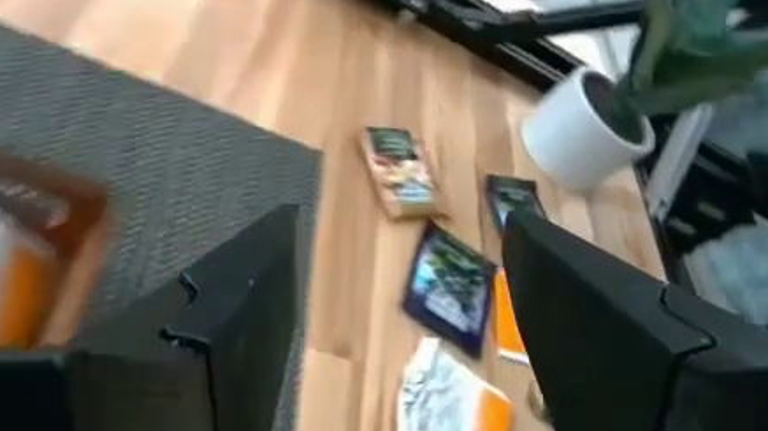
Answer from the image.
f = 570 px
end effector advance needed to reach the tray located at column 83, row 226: 11.3 cm
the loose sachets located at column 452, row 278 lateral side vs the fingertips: right
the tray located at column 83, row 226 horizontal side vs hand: left
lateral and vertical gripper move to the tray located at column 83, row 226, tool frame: 12.8 cm to the left, 6.0 cm down
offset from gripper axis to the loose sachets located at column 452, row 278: 4.9 cm to the right, 16.5 cm down
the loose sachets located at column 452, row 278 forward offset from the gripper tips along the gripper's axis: 23.4 cm
